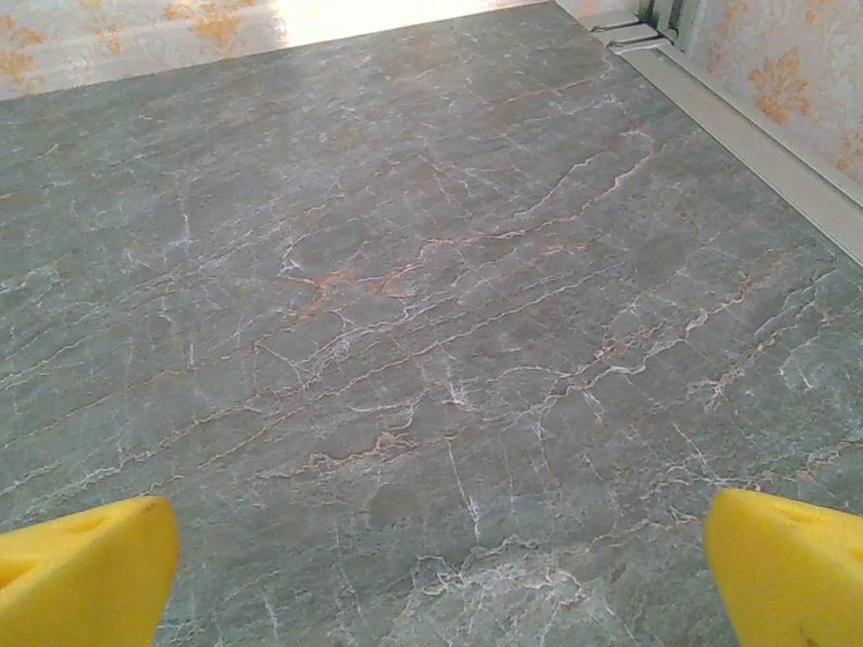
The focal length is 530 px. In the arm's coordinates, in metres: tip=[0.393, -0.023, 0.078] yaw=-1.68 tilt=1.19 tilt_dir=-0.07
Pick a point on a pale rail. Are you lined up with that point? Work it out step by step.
Pale rail: pixel (757, 135)
Going straight down, the gripper lands at: (461, 608)
Offset right in the image ≈ 0.182 m
Offset up in the image ≈ 0.249 m
Image right, in the arm's axes = (cos(yaw), sin(yaw)) = (cos(-1.68), sin(-1.68)) = (-0.109, -0.994)
Image up, in the arm's axes = (-sin(yaw), cos(yaw)) = (0.994, -0.109)
Move = offset right × image right + offset up × image up = 0.182 × (-0.109, -0.994) + 0.249 × (0.994, -0.109) = (0.228, -0.208) m
Goal = tip + move = (0.393, -0.023) + (0.228, -0.208) = (0.621, -0.231) m
Distance to move = √(0.228² + (-0.208)²) = 0.309 m
Lined up (within 0.02 m)? 0.309 ≥ 0.02, so no
